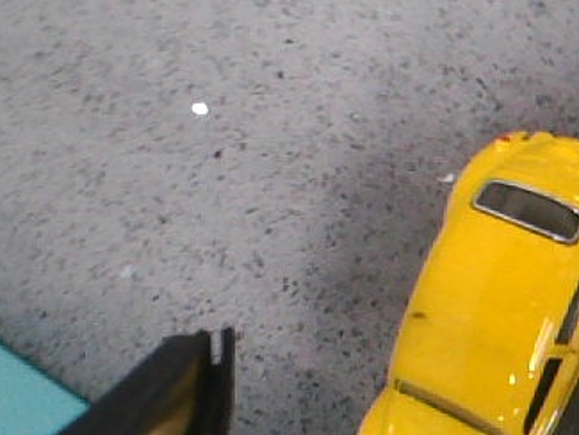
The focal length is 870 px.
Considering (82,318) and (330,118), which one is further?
(82,318)

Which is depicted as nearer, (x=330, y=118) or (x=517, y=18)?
(x=517, y=18)

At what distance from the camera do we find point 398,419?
0.680ft

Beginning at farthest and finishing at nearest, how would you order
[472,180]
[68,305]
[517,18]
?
[68,305] → [517,18] → [472,180]

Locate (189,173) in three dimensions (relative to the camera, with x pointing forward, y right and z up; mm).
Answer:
(287, -32, 14)

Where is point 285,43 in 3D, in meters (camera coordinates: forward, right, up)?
(0.273, -0.001, 0.054)

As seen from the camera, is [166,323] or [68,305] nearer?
[166,323]

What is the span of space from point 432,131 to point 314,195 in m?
0.04

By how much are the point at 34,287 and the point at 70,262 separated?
1.7cm

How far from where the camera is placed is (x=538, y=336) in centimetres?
18.9

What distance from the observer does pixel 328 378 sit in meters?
0.26

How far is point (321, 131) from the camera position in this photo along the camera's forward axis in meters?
0.27

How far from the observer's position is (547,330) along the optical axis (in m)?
0.19

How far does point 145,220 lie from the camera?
29.4 cm

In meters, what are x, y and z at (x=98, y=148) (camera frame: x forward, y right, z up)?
(0.306, -0.064, 0.023)

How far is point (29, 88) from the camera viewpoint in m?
0.32

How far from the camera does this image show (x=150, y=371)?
10.5 centimetres

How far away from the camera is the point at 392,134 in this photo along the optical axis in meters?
0.25

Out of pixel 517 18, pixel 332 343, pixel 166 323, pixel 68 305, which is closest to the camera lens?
pixel 517 18

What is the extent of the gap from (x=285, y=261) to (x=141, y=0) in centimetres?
10.5

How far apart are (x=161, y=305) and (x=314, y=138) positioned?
7.4 cm

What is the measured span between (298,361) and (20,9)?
0.17 metres

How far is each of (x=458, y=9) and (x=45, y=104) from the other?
0.504 ft
